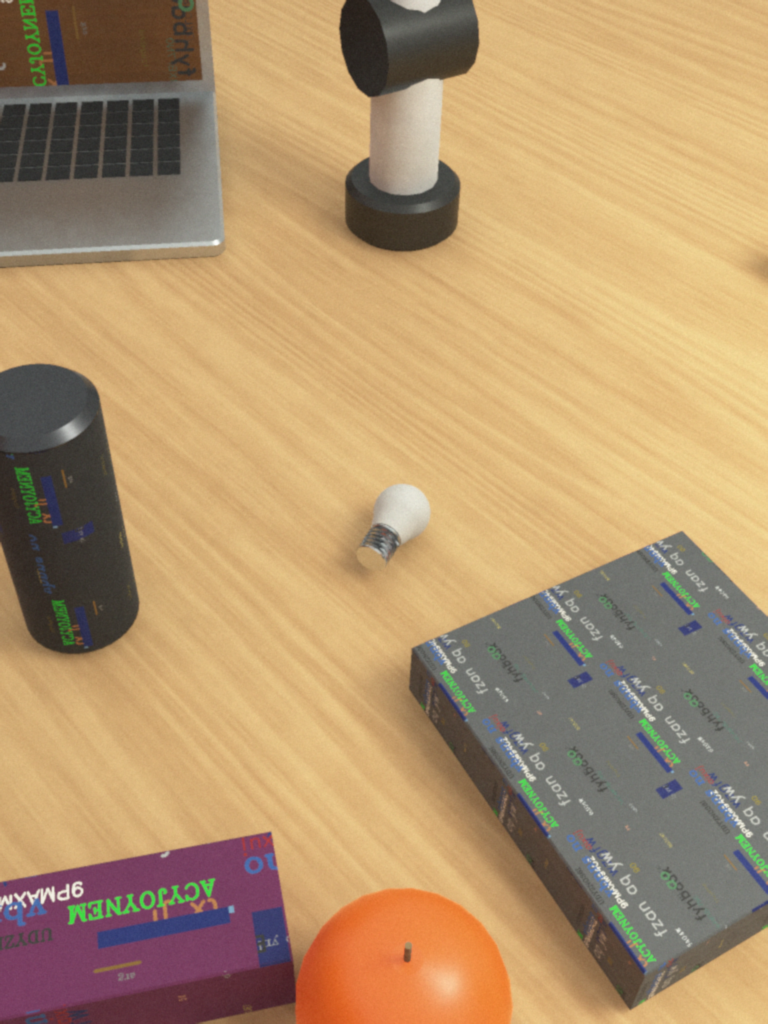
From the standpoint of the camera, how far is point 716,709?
0.49 metres

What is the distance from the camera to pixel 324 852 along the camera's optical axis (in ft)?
1.56

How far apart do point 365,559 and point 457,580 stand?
0.05m

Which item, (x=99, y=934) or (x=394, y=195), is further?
(x=394, y=195)

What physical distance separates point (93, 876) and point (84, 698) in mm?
114

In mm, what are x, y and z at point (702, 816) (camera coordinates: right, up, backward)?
(124, -118, -456)

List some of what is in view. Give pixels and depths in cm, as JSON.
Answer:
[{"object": "can", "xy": [62, 511], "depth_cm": 47.4}, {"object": "box", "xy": [623, 753], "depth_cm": 47.5}]

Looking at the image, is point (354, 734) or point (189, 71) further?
point (189, 71)

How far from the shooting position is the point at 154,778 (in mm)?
498

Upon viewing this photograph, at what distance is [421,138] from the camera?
0.74 m

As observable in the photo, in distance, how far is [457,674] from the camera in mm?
500

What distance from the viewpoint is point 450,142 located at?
883mm

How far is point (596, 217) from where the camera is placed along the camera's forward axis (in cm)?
81.4

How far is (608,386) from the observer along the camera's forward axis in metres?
0.69

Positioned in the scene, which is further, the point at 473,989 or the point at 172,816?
the point at 172,816

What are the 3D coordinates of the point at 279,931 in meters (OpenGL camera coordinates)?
(-0.037, -0.148, -0.414)

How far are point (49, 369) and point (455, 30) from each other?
360mm

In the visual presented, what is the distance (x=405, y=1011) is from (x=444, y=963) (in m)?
0.02
